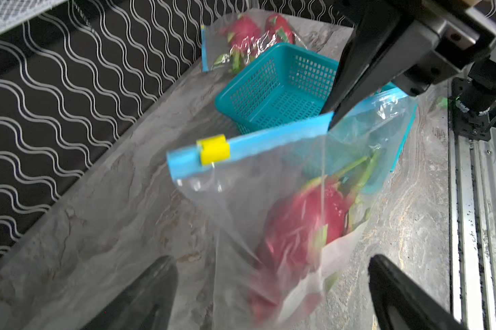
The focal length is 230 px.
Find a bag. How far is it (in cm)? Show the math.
Pixel: (242, 35)
Endpoints: (202, 54), (288, 23)
Size in pixels = sqrt((288 - 202)^2 + (54 - 23)^2) = 91 px
Physical size ≈ 26.5 cm
Depth = focal length * physical size / size in pixels = 230 * 26.5 / 91 = 67.0 cm
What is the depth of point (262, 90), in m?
0.582
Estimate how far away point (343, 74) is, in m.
0.145
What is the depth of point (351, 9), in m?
0.173
